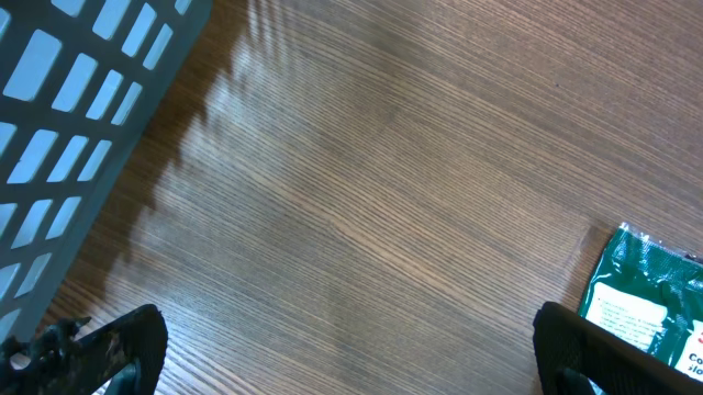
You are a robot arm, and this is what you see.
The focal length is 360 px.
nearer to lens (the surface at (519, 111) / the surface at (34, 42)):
The surface at (34, 42).
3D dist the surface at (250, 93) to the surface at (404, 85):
4.4 in.
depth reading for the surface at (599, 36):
10.2 in.
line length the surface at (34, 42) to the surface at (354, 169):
7.0 in.
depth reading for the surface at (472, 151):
10.1 in.
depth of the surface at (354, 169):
10.1 in.
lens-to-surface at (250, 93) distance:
10.1 in.
